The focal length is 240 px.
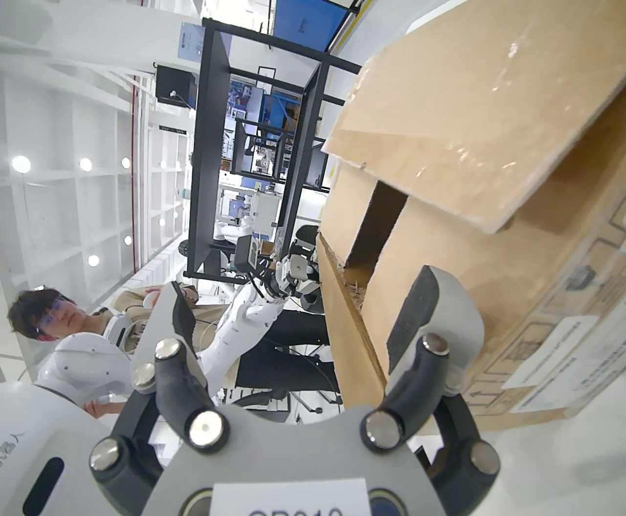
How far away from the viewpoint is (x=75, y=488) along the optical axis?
256mm

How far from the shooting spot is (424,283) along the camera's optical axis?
9.3cm

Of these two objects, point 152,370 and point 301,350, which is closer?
point 152,370

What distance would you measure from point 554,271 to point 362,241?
0.208 metres

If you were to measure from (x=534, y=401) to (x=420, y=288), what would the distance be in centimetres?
13.4

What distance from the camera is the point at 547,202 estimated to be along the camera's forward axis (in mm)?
88

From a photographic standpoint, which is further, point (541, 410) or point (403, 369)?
point (541, 410)

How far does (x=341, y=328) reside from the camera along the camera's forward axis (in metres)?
0.240

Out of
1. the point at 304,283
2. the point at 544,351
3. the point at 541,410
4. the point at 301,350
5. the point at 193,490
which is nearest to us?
the point at 193,490

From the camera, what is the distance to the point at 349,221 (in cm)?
29.8

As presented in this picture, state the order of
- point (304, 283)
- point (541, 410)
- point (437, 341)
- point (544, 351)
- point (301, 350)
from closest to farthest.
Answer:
point (437, 341)
point (544, 351)
point (541, 410)
point (304, 283)
point (301, 350)

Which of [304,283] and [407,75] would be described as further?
[304,283]

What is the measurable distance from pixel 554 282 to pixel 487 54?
123 mm

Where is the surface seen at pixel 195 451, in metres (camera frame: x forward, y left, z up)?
(0.054, 0.025, -0.045)

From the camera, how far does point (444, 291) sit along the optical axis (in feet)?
0.275

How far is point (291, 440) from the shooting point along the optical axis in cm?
5.6

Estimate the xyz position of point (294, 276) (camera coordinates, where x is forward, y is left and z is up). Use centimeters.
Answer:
(43.8, 1.7, -3.5)

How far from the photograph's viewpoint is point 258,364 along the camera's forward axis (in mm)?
849

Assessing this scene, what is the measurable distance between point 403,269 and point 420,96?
0.416 feet

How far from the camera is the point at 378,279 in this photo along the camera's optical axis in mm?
205

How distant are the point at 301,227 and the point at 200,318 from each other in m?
0.716

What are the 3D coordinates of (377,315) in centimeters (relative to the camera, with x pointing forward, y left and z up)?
(19.6, -6.2, -4.7)

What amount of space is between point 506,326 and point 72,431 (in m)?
0.505
